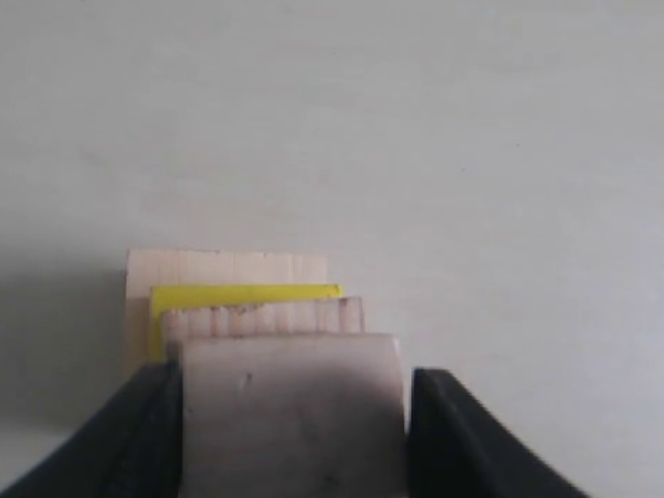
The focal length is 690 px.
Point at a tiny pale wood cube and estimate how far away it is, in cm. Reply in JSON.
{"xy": [295, 483], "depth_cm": 12.0}
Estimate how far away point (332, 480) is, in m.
0.122
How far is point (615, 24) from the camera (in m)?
0.431
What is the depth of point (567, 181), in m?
0.405
